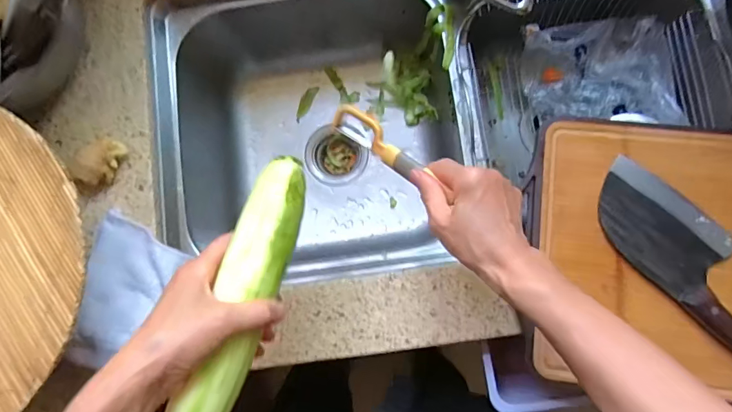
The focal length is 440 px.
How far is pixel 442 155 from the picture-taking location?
0.69 meters

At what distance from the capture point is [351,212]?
2.450ft

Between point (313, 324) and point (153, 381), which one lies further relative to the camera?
point (313, 324)

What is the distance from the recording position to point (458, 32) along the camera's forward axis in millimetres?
573

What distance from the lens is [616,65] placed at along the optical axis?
0.61m

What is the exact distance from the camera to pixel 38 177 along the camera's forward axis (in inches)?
17.10

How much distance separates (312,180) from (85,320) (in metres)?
0.37

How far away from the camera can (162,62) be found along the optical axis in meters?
0.59

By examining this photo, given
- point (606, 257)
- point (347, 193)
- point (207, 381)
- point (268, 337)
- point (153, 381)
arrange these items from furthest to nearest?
point (347, 193), point (606, 257), point (268, 337), point (207, 381), point (153, 381)

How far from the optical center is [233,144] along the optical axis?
2.424ft

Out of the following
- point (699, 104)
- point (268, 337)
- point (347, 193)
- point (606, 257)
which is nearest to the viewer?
point (268, 337)

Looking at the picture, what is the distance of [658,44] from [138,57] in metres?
0.70

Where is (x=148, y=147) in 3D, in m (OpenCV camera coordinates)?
(-0.273, -0.074, 0.558)

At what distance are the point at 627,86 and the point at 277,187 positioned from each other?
1.724ft

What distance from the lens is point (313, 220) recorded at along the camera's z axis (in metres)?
0.75

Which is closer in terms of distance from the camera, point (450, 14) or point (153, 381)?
point (153, 381)

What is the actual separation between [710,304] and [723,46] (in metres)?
0.33

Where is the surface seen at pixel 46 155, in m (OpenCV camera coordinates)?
(-0.314, -0.051, 0.440)

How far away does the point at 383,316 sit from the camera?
51.8 centimetres

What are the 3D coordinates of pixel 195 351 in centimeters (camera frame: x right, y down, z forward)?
(-12.0, 10.2, 32.2)

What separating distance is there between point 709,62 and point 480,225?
1.448 feet

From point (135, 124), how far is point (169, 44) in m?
0.13

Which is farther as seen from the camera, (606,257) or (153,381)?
(606,257)
